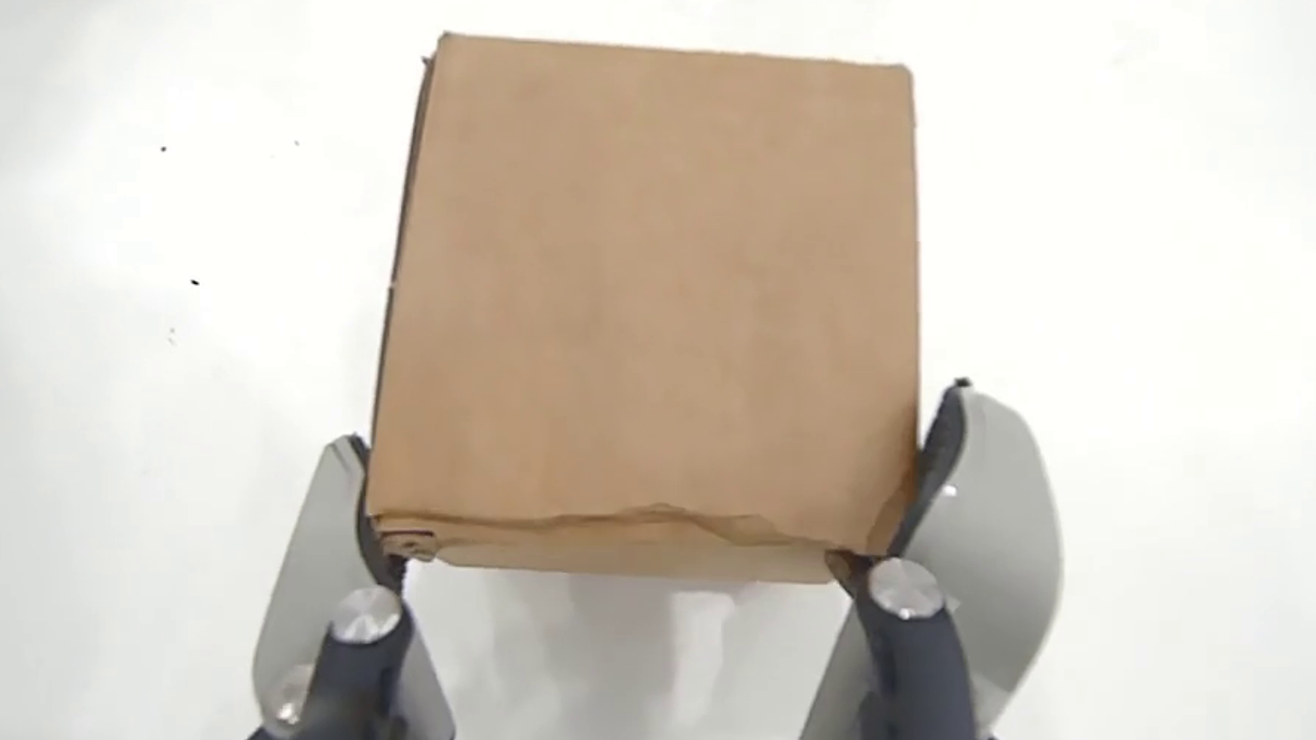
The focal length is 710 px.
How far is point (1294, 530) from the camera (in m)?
0.174
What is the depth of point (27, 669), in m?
0.170
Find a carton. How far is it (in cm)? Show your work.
Position in the image: (656, 295)
Opposite edges: (389, 294), (918, 331)
Apparent size = sqrt((918 - 389)^2 + (331 - 294)^2) = 530 px
Physical size: about 7.4 cm
Distance = focal length * physical size / apparent size = 710 * 7.4 / 530 = 9.9 cm
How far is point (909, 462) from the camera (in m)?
0.093
